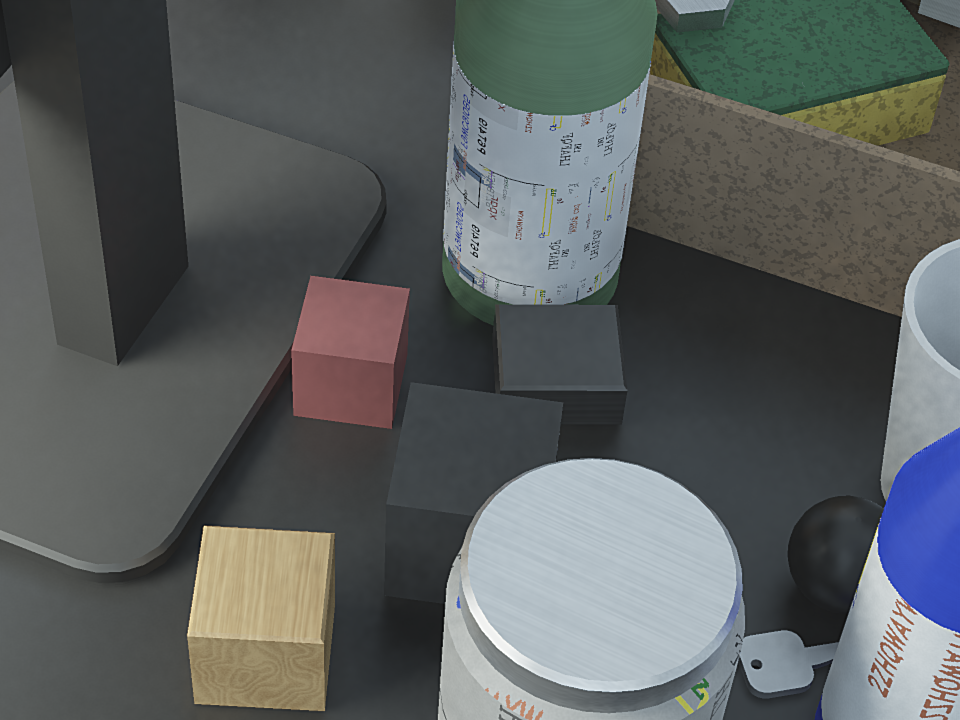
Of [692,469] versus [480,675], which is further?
[692,469]

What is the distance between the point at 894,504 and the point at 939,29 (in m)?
0.39

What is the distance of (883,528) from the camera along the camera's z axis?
0.58 meters

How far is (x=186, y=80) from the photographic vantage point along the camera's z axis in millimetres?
857

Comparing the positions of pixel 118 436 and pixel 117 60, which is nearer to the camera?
pixel 117 60

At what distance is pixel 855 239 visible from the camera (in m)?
0.77

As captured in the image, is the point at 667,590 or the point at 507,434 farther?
the point at 507,434

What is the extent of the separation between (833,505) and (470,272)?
0.17m

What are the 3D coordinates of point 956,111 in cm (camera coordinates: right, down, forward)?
(20.2, -10.5, 86.4)

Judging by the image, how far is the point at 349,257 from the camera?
0.78m

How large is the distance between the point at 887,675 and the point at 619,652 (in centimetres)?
9.5

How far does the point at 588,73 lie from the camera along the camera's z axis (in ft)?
2.22

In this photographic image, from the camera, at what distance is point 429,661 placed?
2.219ft

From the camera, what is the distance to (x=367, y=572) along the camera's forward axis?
0.70 metres

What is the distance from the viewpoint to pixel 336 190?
80.4 centimetres

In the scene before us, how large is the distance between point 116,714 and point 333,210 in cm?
23.0

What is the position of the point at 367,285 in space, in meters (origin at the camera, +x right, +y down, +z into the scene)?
(-0.041, -0.027, 0.736)
